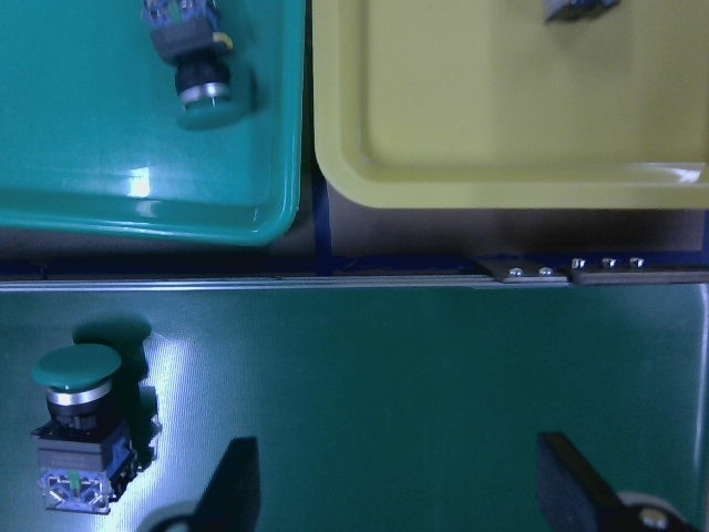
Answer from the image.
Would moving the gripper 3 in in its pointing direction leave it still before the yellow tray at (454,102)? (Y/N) Y.
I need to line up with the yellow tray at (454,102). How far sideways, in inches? 1.7 right
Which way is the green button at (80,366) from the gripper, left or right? left
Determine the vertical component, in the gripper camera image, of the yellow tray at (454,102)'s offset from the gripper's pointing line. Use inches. 5.4 up
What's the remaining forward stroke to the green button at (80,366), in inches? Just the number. 3.5
